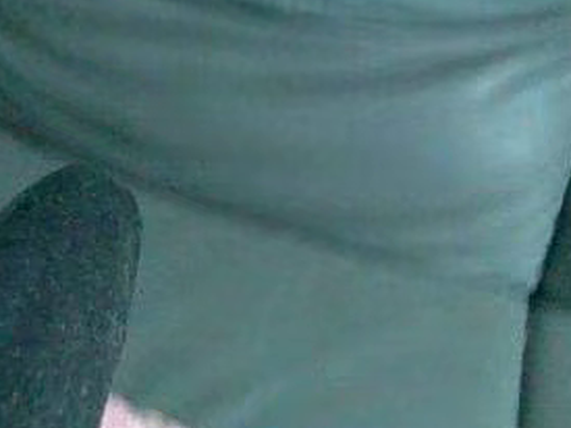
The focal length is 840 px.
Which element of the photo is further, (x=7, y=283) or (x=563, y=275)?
(x=563, y=275)

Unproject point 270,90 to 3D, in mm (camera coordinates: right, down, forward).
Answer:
(-10, -84, 573)

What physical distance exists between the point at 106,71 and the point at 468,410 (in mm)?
327

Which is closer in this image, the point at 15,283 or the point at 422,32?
the point at 15,283

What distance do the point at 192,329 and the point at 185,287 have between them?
3.8 cm

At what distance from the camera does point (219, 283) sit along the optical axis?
54.9cm

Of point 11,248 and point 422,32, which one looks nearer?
point 11,248

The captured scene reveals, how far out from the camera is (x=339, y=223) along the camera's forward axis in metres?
0.597

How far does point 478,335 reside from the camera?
0.570 meters

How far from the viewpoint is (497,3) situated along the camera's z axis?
0.552 meters

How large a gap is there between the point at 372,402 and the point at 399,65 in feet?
0.729

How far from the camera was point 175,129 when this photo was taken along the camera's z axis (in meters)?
0.590

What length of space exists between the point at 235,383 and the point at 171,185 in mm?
175

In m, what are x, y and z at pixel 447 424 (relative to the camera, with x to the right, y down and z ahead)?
(0.095, 0.123, 0.497)

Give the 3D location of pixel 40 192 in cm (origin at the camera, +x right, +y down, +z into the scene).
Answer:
(-2.6, -0.2, 9.3)

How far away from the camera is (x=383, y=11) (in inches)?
21.72

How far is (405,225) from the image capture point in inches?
23.43

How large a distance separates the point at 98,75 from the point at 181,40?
0.065m

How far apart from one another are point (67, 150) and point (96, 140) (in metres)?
0.027

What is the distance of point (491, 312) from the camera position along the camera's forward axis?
591 mm

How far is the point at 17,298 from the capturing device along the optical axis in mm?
71
